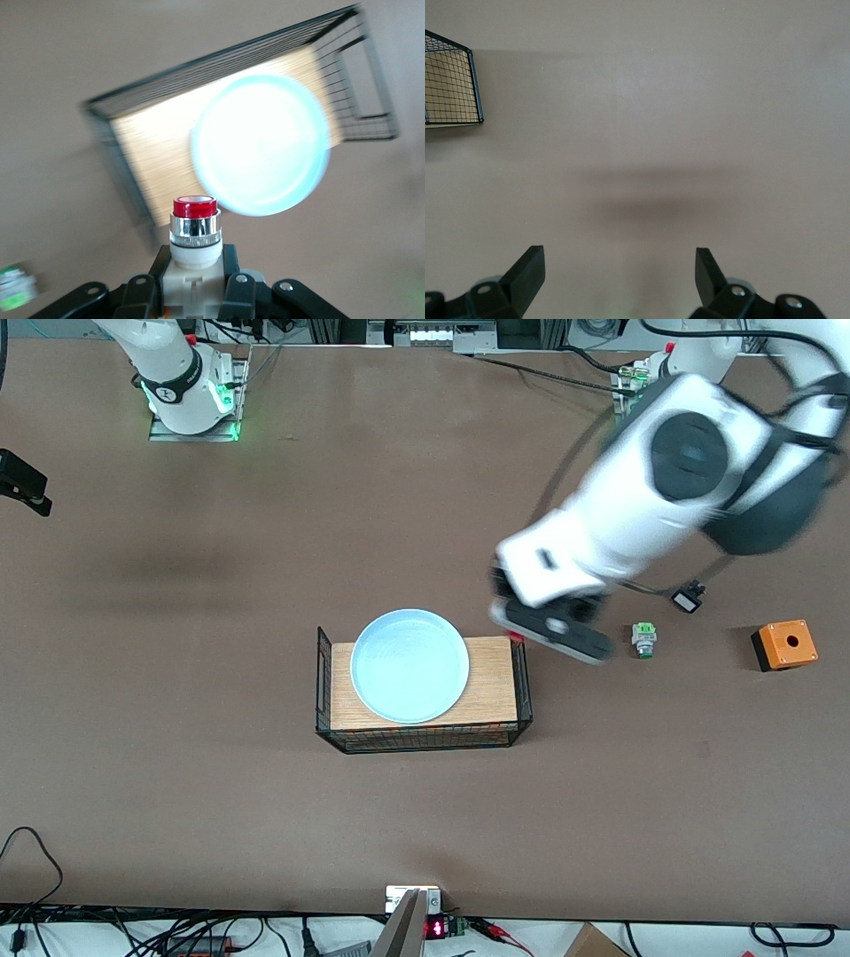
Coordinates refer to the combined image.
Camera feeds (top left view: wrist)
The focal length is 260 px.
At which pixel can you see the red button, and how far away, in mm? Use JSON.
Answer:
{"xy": [195, 229], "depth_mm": 124}

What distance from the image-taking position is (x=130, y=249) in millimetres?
483

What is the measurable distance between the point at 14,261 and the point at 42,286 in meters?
0.06

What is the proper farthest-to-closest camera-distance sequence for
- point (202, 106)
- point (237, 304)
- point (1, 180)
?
point (1, 180), point (202, 106), point (237, 304)

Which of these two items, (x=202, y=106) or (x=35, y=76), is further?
(x=35, y=76)

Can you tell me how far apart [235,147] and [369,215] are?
0.44m

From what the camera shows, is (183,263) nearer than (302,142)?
Yes

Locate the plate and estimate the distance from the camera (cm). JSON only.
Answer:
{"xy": [260, 142], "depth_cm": 35.3}

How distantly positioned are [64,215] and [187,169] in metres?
0.27

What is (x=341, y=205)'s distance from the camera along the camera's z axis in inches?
22.68

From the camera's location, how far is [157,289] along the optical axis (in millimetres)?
120

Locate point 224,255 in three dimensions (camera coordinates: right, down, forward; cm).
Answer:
(0.6, 5.2, 14.4)

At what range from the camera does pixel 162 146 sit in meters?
0.33

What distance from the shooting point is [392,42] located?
1.869 ft

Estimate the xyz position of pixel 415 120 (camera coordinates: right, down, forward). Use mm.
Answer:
(474, -98, 602)

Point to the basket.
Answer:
(126, 167)

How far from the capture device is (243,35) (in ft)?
1.64

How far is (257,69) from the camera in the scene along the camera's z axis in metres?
0.36

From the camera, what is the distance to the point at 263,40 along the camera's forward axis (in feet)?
0.82

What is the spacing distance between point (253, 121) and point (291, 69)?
0.10 m
